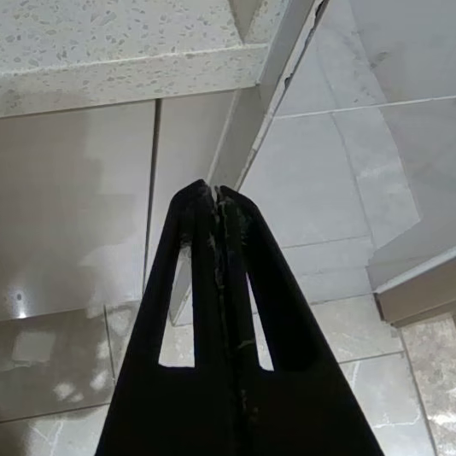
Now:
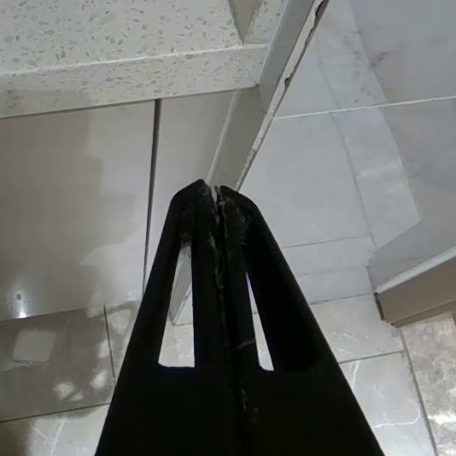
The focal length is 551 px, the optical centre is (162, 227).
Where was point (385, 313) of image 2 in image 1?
[385, 314]
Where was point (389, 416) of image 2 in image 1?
[390, 416]
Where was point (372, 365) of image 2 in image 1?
[372, 366]
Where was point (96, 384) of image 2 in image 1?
[95, 385]
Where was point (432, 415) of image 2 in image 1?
[432, 415]
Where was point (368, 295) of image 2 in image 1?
[368, 296]
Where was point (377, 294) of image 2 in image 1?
[377, 294]
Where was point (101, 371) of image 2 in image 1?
[100, 371]
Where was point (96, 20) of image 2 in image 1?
[97, 20]
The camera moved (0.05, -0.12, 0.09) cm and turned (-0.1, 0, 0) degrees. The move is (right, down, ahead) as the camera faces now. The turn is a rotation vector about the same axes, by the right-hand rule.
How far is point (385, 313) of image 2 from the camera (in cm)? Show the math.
Match in image 1: (385, 314)
Lens distortion: small
With the camera's turn undone = (385, 314) rotated by (0.1, 0, 0) degrees = (385, 313)
Parallax in x = 385 − 385 = 0 px, too small to triangulate
Depth by eye ≈ 92.5 cm
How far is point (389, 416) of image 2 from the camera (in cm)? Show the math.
Match in image 1: (390, 416)
Lens distortion: small
With the camera's turn undone = (390, 416) rotated by (0.1, 0, 0) degrees = (390, 415)
Parallax in x = 390 − 389 = 1 px, too small to triangulate
Depth by eye ≈ 89.7 cm
